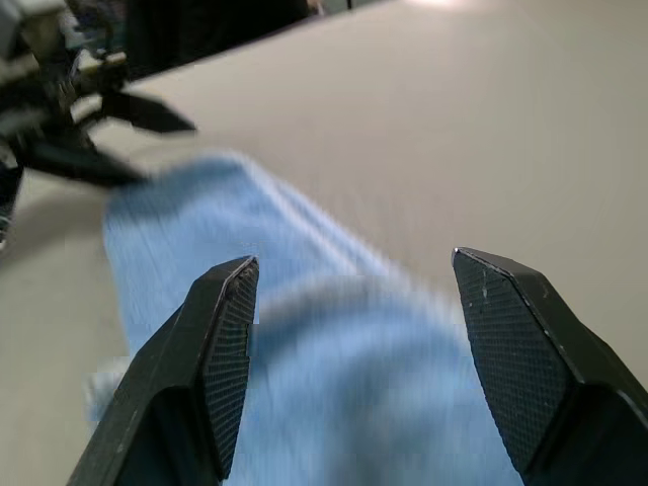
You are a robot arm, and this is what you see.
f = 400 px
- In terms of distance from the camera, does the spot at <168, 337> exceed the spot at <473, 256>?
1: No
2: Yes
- 1: No
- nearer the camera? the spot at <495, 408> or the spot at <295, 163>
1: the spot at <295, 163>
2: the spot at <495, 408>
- 2: the spot at <495, 408>
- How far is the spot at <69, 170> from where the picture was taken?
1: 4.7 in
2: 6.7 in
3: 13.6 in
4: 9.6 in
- 4: 9.6 in
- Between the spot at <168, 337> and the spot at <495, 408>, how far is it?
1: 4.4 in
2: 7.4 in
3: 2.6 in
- 3: 2.6 in
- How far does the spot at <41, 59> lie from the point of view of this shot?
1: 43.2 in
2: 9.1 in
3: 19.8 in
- 2: 9.1 in
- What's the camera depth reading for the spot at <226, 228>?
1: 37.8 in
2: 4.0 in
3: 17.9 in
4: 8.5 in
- 4: 8.5 in
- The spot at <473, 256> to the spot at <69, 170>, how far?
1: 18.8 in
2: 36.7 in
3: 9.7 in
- 3: 9.7 in
